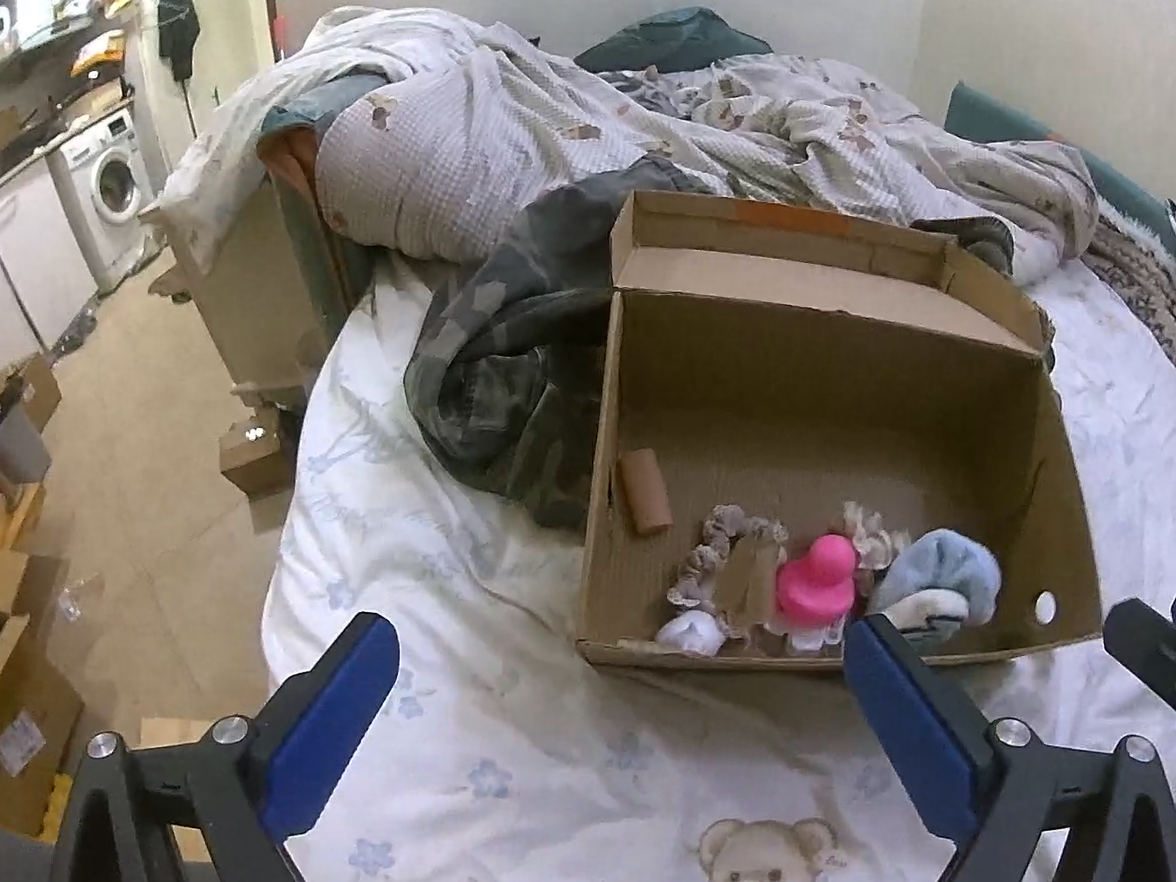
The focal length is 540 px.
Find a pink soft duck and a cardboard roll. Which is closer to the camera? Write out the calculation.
Pink soft duck: pixel (816, 579), depth ≈ 27.5 cm
Cardboard roll: pixel (645, 490), depth ≈ 32.7 cm
Comparison: 27.5 < 32.7
Answer: pink soft duck
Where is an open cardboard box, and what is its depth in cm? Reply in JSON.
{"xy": [1062, 477], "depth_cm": 24.3}
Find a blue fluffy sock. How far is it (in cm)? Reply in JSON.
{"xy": [949, 573], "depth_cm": 24.2}
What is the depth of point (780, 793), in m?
0.230
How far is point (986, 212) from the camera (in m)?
0.654
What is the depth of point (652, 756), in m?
0.244
